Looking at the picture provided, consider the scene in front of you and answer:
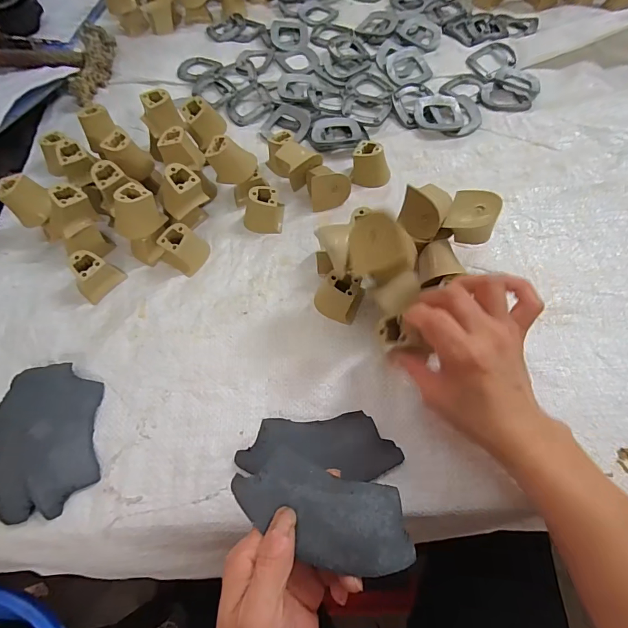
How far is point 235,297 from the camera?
0.398m

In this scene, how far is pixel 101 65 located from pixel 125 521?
614 millimetres

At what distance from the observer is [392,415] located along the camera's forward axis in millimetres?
329

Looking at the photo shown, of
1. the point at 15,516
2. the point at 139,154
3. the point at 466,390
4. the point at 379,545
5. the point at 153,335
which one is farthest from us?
the point at 139,154

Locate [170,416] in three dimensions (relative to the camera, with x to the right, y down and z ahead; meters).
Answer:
(-0.125, 0.090, 0.341)

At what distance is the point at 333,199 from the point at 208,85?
29.2 centimetres

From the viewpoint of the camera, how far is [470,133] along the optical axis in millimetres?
496

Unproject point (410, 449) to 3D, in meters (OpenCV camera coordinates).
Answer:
(0.078, 0.109, 0.316)

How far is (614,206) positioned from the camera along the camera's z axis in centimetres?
42.5

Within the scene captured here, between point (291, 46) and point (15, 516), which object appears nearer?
point (15, 516)

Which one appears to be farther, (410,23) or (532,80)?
(410,23)

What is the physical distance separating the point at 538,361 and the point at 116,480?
0.373 meters

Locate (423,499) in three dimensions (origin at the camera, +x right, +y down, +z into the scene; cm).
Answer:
(8.4, 14.3, 30.2)

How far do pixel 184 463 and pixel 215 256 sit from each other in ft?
0.702

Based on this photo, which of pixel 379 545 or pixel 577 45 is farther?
pixel 577 45

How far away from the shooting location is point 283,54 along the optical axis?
592 millimetres

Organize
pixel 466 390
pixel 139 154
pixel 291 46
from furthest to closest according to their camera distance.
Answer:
pixel 291 46 → pixel 139 154 → pixel 466 390

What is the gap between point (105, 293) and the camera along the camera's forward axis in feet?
1.340

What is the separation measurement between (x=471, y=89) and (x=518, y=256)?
0.277m

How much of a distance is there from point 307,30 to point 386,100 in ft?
0.720

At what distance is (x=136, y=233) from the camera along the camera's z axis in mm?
404

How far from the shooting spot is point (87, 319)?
39.5 centimetres

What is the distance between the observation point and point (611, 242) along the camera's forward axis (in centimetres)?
40.5
